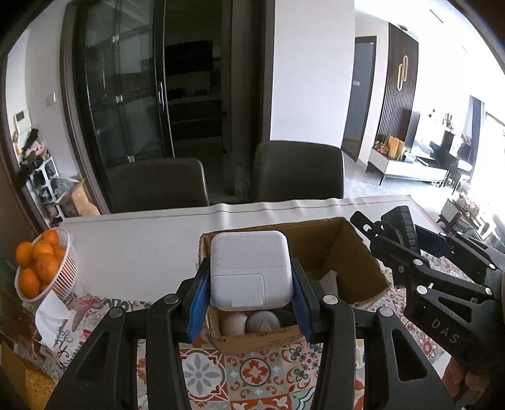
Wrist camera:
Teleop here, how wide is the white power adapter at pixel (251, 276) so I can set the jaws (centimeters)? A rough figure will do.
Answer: Approximately 4 centimeters
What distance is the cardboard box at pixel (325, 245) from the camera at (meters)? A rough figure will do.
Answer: Approximately 0.34 meters
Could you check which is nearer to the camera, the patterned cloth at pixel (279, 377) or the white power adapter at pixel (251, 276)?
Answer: The white power adapter
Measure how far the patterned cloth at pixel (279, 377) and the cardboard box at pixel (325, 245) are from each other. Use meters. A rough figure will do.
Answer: Approximately 0.25 meters
